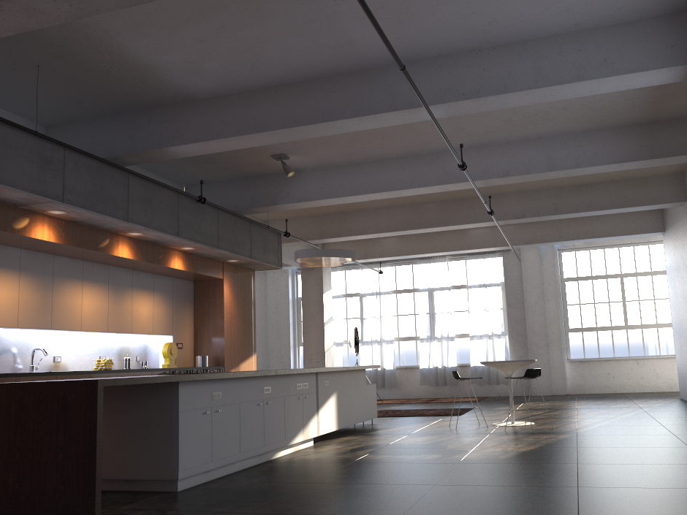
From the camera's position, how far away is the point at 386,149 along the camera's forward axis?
30.0 feet

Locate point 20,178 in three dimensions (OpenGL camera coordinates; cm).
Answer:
(-302, 74, -620)

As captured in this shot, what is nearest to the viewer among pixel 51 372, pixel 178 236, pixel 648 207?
pixel 51 372

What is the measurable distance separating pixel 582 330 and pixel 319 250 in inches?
369

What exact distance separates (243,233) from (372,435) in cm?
370

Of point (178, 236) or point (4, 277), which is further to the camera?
point (178, 236)

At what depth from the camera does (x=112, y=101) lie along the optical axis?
23.9 feet

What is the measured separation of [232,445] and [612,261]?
13.1m

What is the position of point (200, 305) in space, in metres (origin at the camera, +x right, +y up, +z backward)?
(-2.31, -0.78, -10.58)

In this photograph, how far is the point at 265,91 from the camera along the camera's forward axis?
23.0 ft

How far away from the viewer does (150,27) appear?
18.9 feet

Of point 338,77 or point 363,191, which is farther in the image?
point 363,191

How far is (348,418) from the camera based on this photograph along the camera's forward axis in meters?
9.31

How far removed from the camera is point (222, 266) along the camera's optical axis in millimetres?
10524

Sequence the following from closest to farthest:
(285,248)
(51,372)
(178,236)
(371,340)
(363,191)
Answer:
(51,372), (178,236), (363,191), (285,248), (371,340)

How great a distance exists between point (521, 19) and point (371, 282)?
42.3 feet

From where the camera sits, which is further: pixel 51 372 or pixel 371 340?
pixel 371 340

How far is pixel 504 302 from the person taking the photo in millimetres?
17067

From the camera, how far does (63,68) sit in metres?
6.48

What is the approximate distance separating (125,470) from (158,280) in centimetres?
460

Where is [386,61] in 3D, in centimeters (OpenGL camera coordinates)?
(43, 196, -649)

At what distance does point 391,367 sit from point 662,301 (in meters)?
7.16

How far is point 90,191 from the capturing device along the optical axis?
7068mm
